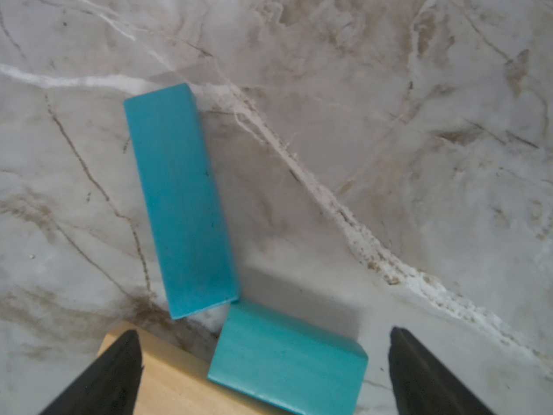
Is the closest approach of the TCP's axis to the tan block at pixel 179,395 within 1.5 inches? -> No.
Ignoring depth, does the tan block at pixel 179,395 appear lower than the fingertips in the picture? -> Yes.
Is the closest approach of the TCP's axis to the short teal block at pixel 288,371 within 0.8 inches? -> No.
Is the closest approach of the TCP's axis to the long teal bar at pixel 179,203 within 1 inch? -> No.
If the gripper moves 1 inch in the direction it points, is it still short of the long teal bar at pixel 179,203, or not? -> Yes.
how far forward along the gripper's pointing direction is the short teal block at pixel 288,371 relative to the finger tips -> 0.5 inches.
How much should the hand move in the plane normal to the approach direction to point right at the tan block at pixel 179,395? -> Left by 1.4 inches, then down by 1.5 inches.
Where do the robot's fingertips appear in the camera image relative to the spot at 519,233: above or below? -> Below.
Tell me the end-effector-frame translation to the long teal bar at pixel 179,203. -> Left by 1.5 inches, then up by 0.9 inches, then forward by 1.7 inches.
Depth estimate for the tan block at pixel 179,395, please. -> 4.6 inches.
